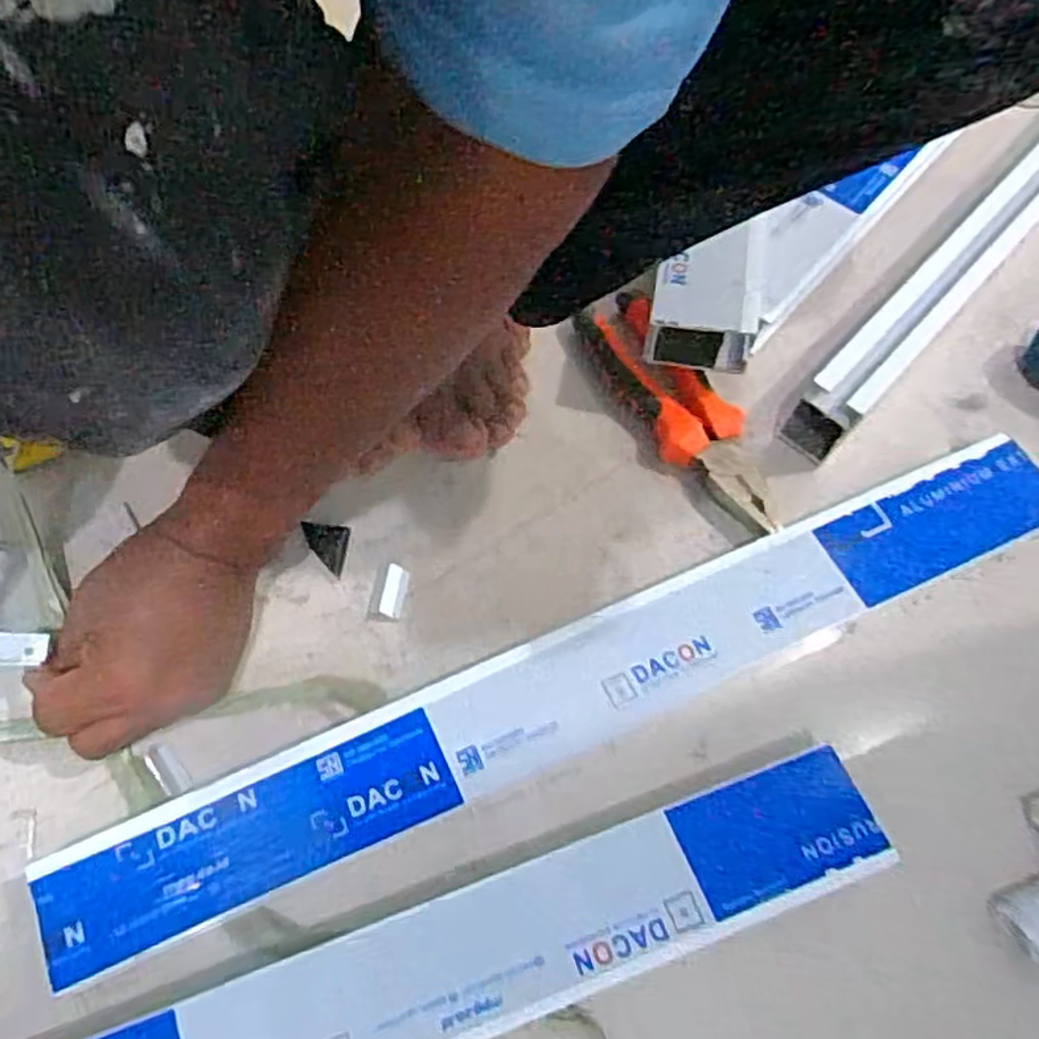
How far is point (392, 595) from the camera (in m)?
0.475
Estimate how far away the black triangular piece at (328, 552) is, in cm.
49.2
